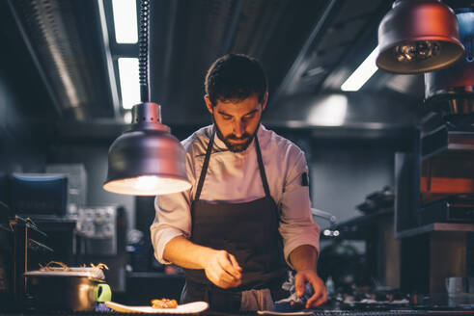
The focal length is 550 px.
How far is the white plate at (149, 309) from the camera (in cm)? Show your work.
Opposite edges: (108, 307), (208, 307)
Real size ≈ 24.1 cm
Apparent size = 208 − 108 = 100 px
Distance = focal length × real size / apparent size = 550 × 24.1 / 100 = 132.6 cm
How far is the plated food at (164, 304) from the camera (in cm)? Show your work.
Opposite edges: (150, 303), (177, 303)
Real size ≈ 6.8 cm
Apparent size = 177 − 150 = 27 px
Distance = focal length × real size / apparent size = 550 × 6.8 / 27 = 138.5 cm
